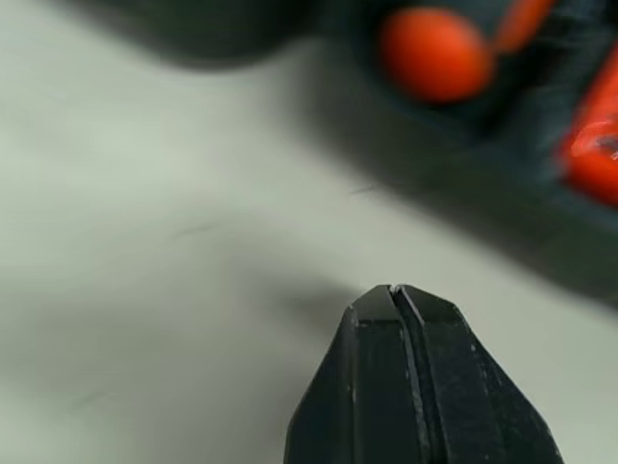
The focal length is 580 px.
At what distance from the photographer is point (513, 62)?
0.117 meters

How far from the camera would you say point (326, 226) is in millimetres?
119

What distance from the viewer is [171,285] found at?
112 millimetres

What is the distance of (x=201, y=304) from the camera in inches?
4.35

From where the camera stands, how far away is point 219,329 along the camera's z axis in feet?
0.354

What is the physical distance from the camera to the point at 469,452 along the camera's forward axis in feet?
0.189

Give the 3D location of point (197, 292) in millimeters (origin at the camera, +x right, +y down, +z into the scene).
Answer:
(-21, 12, 111)

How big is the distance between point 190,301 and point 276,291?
1.6cm

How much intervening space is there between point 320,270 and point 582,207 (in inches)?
2.02

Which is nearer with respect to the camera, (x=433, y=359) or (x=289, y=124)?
(x=433, y=359)

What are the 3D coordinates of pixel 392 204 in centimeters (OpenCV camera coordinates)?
(1.8, -0.6, 12.2)

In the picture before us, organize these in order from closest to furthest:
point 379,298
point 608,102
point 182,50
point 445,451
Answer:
1. point 445,451
2. point 379,298
3. point 608,102
4. point 182,50

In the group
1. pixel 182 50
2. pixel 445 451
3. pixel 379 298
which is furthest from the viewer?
pixel 182 50

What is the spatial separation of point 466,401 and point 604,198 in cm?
6.3

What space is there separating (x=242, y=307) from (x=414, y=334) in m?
0.045

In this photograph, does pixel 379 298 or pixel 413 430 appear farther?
pixel 379 298

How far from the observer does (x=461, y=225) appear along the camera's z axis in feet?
0.400

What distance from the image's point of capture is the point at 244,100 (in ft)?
0.427

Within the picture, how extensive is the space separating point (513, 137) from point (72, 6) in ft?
0.329

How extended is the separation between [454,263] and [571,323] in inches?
1.08

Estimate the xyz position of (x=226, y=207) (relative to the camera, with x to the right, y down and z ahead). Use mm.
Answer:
(-16, -5, 120)

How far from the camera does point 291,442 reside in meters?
0.064

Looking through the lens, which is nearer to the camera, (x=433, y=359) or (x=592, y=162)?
(x=433, y=359)
